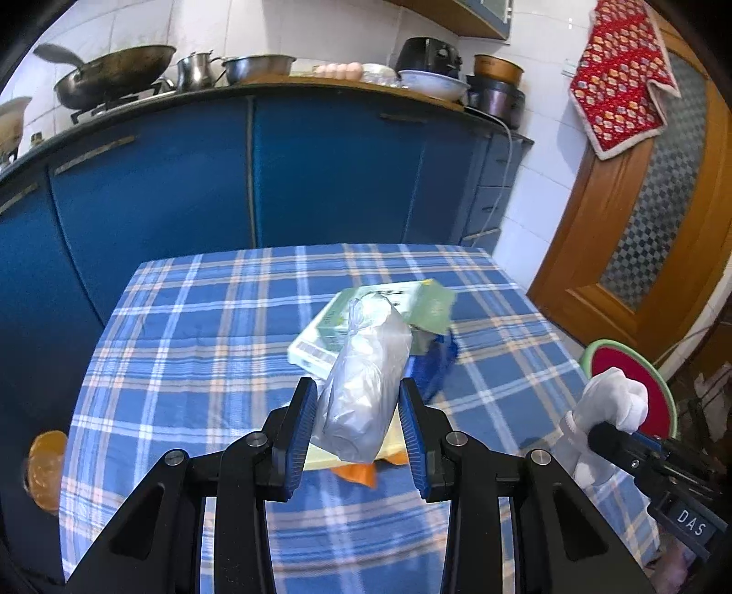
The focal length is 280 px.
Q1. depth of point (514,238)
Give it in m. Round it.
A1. 1.28 metres

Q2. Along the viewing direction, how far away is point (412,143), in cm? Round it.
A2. 64 centimetres

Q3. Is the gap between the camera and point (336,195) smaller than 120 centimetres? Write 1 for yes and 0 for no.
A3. 1

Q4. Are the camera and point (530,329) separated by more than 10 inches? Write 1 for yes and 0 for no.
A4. 1

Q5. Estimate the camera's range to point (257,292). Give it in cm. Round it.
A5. 31 centimetres

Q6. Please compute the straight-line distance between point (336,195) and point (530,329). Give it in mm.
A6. 498 millimetres

